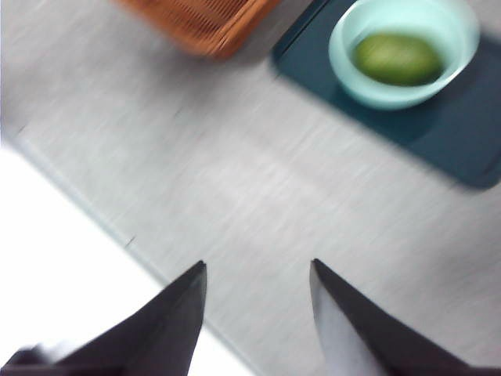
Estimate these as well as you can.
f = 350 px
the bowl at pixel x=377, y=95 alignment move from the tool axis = right 11.1 cm, up 3.2 cm
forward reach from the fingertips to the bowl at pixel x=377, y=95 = 23.0 cm
